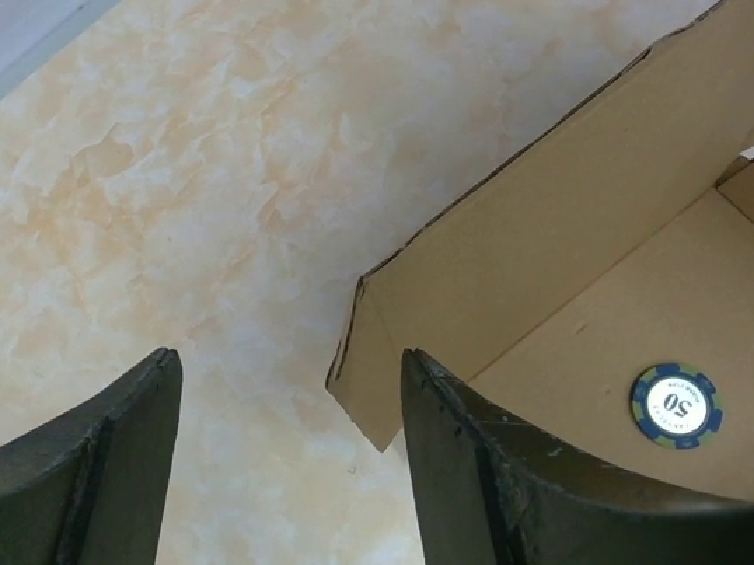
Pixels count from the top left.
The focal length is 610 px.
Input: Hit the blue poker chip located at (x=673, y=397) sideways toward the nearest side edge of the frame. Which way is that, right or left?
A: left B: right
Output: B: right
Input: Does a rightward nudge carry the blue poker chip located at (x=673, y=397) toward the centre or away from the centre of the image?
A: away from the centre B: toward the centre
Output: A: away from the centre
